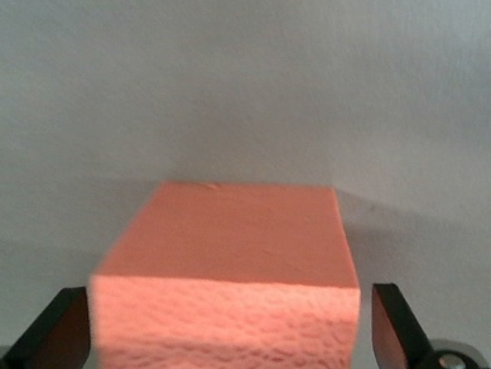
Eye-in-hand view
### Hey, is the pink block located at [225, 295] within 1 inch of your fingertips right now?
no

